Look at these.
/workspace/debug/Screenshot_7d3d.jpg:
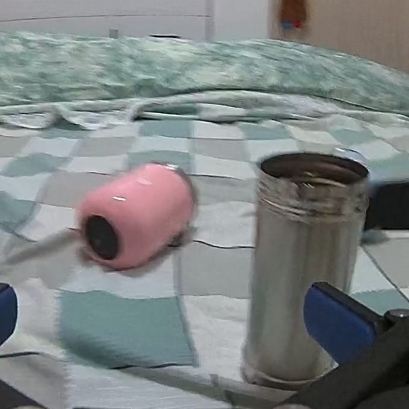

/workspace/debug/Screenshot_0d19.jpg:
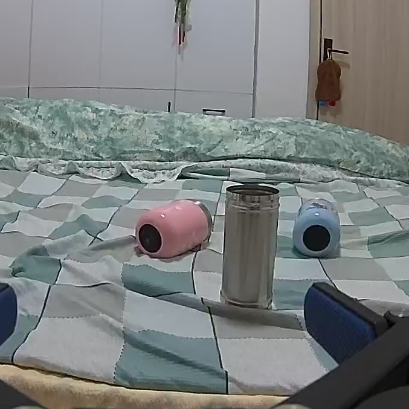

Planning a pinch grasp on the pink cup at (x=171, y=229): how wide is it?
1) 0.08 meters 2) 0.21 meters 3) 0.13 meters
1)
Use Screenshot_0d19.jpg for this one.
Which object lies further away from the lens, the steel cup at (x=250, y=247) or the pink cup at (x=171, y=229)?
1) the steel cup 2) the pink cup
2)
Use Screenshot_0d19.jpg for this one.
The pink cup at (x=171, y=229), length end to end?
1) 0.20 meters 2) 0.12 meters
2)
